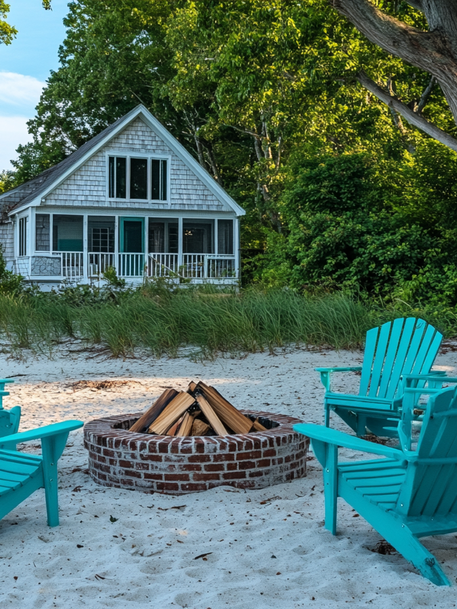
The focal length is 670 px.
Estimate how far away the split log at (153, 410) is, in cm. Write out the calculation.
Edge pixels: (174, 389), (135, 432)
True size ≈ 38.5 cm
Size in the image = √((174 − 135)² + (432 − 389)²) = 58 px
Depth = focal length × true size ÷ size in the image = 670 × 38.5 ÷ 58 = 444.7 cm
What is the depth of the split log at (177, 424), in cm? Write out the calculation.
Edge pixels: (188, 412), (166, 435)
True size ≈ 19.9 cm
Size in the image = √((188 − 166)² + (435 − 412)²) = 32 px
Depth = focal length × true size ÷ size in the image = 670 × 19.9 ÷ 32 = 416.7 cm
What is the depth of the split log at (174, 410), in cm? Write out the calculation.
Edge pixels: (189, 394), (152, 433)
True size ≈ 34.4 cm
Size in the image = √((189 − 152)² + (433 − 394)²) = 54 px
Depth = focal length × true size ÷ size in the image = 670 × 34.4 ÷ 54 = 426.8 cm
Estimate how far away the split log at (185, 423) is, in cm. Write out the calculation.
Edge pixels: (199, 410), (176, 435)
True size ≈ 21.7 cm
Size in the image = √((199 − 176)² + (435 − 410)²) = 34 px
Depth = focal length × true size ÷ size in the image = 670 × 21.7 ÷ 34 = 427.6 cm
